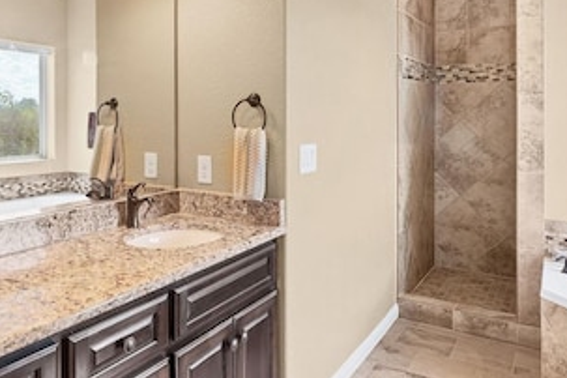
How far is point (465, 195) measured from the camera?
438 centimetres

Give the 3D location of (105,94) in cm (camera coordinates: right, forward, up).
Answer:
(-76, 198, 40)

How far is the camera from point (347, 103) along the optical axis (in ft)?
8.69

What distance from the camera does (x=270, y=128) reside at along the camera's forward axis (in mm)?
2049

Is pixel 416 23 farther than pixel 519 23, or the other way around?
pixel 416 23

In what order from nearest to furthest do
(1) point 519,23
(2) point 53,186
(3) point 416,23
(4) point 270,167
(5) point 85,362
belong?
(5) point 85,362
(2) point 53,186
(4) point 270,167
(1) point 519,23
(3) point 416,23

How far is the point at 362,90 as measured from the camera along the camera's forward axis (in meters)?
2.83

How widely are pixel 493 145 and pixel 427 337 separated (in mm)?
1661

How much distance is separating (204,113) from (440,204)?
2.87 meters

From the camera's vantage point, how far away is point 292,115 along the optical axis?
2.08 meters

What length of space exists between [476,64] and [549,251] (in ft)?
5.45

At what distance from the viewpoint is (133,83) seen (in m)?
2.09

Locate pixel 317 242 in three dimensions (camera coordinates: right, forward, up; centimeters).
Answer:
(13, 242, -23)

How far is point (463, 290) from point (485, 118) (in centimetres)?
135

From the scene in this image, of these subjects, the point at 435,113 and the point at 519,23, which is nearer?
the point at 519,23

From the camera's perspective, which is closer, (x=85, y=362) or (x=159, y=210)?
(x=85, y=362)

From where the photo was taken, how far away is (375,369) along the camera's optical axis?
298 centimetres

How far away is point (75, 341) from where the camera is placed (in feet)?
3.87

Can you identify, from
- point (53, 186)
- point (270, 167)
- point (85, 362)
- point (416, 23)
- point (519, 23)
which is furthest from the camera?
point (416, 23)

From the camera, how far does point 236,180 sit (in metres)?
2.05

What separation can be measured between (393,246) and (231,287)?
1972mm

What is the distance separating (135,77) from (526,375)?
8.36 ft

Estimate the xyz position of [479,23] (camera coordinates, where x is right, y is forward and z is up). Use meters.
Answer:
(1.53, 4.10, 1.35)
